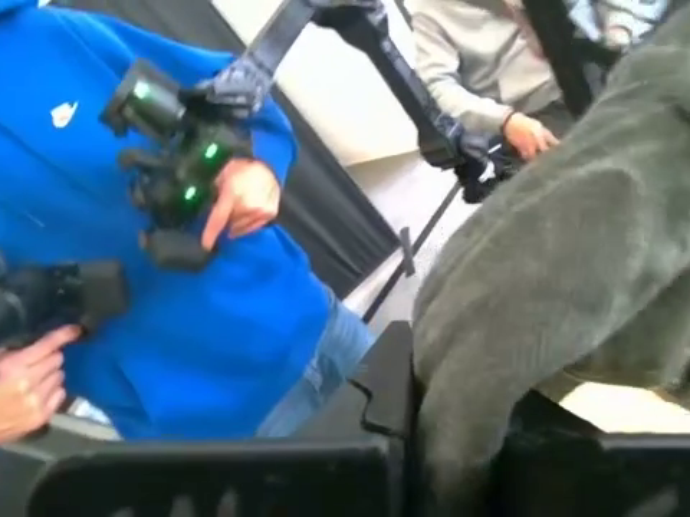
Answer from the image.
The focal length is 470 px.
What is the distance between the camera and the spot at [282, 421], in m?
It's about 0.777 meters away.

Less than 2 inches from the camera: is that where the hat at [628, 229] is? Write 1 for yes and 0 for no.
0

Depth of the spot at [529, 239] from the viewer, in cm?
Roughly 7.5 centimeters.

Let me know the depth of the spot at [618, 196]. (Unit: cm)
I'd estimate 7.2 centimeters.

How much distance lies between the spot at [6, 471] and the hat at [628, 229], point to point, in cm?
About 196.1 centimeters apart.

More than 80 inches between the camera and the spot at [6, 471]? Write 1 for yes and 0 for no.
0

